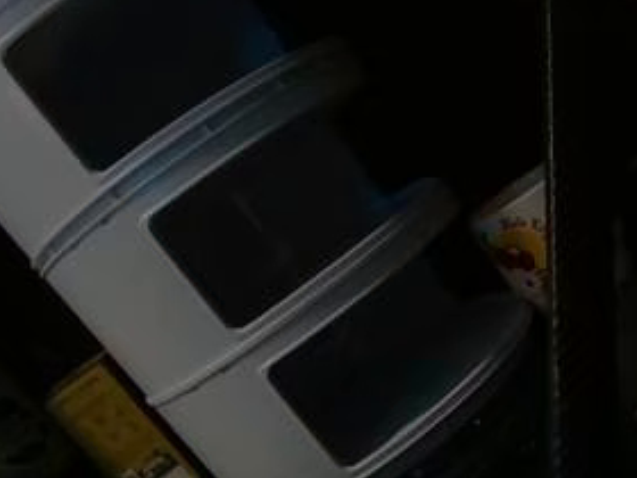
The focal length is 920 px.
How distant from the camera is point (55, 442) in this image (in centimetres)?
86.0

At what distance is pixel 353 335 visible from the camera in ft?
1.742

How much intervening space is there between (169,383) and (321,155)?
0.158 metres

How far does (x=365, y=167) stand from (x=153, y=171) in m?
0.135

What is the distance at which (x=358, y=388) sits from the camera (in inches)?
20.95

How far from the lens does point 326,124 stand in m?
0.560

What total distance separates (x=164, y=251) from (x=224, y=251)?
1.20 inches

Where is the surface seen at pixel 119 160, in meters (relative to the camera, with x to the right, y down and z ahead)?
(-0.103, -0.040, 0.525)

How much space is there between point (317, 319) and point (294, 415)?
5.5 centimetres

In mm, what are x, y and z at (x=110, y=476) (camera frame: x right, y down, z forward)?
(-187, 217, 867)

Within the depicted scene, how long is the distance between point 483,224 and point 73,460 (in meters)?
0.484

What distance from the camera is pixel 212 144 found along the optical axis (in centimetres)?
51.6

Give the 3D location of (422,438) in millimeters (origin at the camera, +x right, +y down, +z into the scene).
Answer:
(58, 112, 513)

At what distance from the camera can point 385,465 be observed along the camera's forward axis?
0.513 metres

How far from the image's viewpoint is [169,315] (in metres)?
0.528

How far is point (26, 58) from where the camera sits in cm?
51.6

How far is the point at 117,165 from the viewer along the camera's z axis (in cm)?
51.1

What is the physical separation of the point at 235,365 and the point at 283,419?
40 mm
